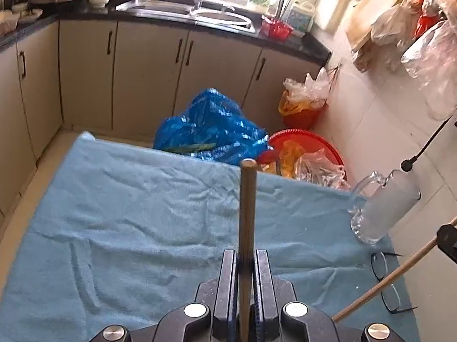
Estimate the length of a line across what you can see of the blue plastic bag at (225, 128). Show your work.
True size: about 29.0 cm
Edges: (171, 116), (269, 138)
Size in pixels = sqrt((269 - 171)^2 + (138 - 116)^2) = 100 px
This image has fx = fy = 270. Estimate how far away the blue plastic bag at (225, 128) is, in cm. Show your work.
Distance from the camera = focal length * true size / size in pixels = 270 * 29.0 / 100 = 78.3 cm
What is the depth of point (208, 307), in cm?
8.0
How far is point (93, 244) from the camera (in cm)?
33.1
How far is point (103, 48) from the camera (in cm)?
106.1
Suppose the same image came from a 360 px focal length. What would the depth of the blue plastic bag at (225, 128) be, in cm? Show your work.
Distance from the camera = focal length * true size / size in pixels = 360 * 29.0 / 100 = 104.4 cm
